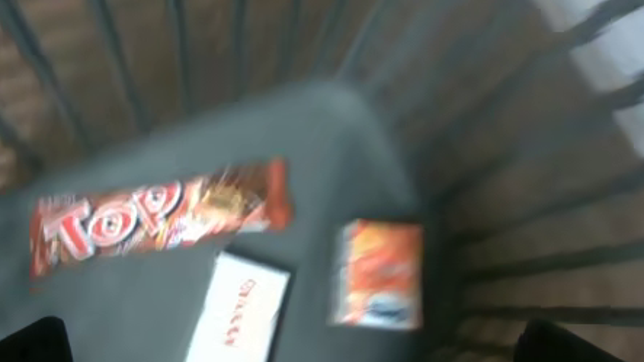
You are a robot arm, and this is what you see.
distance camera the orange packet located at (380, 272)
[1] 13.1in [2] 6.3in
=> [1]
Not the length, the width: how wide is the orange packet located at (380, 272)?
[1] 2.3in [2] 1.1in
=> [1]
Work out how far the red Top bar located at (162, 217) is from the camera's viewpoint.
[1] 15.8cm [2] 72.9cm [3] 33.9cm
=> [3]
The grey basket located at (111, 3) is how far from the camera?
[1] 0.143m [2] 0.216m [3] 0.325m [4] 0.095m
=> [2]
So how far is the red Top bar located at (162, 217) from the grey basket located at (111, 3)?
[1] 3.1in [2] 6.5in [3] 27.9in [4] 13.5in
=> [2]
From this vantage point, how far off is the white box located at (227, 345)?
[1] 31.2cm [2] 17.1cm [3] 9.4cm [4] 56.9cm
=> [1]
